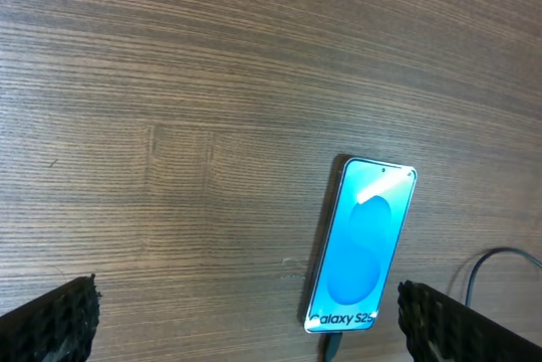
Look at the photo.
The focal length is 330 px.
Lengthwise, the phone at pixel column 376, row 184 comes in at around 5.7 inches.
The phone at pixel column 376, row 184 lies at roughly 9.9 inches from the camera.
